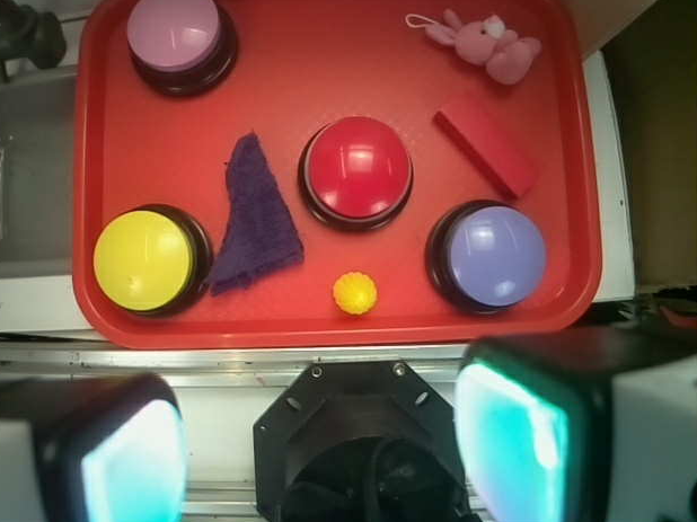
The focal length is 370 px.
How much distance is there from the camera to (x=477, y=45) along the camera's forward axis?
30.6 cm

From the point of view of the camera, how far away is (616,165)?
0.33 metres

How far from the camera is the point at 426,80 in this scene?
32.3 cm

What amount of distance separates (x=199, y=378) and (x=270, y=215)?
0.15 m

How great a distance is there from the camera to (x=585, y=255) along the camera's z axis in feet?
1.03

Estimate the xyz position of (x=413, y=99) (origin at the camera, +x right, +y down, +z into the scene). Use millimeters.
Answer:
(56, -139, 322)

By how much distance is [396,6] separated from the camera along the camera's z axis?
12.66 inches

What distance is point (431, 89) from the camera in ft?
1.06

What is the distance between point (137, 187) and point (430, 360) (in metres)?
0.29

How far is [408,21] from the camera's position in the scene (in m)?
0.32

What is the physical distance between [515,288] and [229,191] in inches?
9.50

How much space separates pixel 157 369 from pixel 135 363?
0.02 meters

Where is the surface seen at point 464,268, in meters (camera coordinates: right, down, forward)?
(0.088, 0.006, 0.286)

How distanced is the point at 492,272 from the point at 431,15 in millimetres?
232

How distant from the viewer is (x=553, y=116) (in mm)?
330

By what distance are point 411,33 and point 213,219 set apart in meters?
0.24

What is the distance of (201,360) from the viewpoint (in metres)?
0.31

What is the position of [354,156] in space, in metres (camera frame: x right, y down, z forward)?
(0.005, -0.079, 0.282)
